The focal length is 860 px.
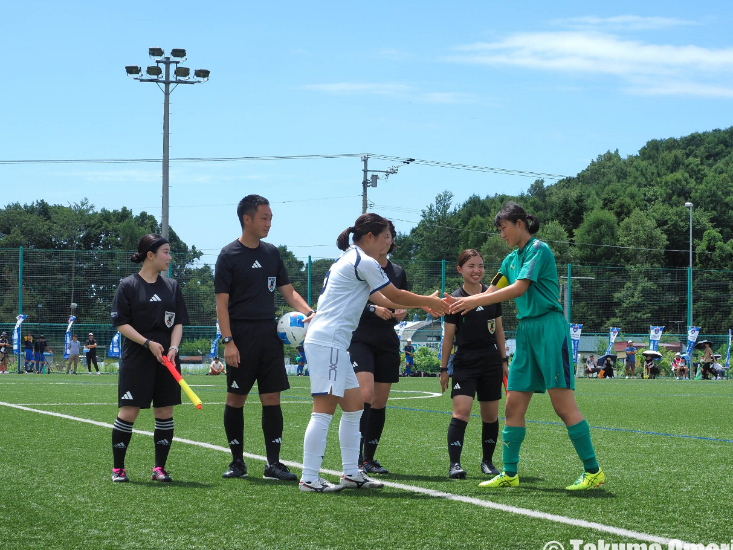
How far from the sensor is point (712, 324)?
1573 inches

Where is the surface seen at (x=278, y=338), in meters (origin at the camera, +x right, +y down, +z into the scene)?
(-0.64, 0.46, 6.24)

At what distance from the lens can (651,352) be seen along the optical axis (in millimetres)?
36682

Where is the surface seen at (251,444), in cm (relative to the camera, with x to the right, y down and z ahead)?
(-106, 155, 791)

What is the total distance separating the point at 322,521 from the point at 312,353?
4.22ft

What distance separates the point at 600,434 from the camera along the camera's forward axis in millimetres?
9466

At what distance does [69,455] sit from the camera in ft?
22.4

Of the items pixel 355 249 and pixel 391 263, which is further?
pixel 391 263

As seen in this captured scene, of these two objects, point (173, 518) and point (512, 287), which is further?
point (512, 287)

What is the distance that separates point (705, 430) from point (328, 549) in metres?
7.68

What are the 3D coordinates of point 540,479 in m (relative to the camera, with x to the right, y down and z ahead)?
(1.21, 1.43, 6.04)

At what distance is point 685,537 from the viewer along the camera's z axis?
4.04 meters

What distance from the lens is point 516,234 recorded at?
5687 mm

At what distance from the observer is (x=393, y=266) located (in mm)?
6918

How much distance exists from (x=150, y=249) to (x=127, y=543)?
2558mm

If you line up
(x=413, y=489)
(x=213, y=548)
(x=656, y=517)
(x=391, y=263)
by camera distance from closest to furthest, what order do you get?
(x=213, y=548)
(x=656, y=517)
(x=413, y=489)
(x=391, y=263)

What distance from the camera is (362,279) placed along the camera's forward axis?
5379 mm

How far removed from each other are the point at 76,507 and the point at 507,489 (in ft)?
8.64

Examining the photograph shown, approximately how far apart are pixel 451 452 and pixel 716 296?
37566mm

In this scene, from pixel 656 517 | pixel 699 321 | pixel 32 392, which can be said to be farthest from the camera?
pixel 699 321

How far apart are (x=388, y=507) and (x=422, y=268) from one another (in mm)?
30213

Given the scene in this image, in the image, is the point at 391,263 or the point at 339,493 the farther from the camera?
the point at 391,263

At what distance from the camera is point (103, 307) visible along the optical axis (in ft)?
104
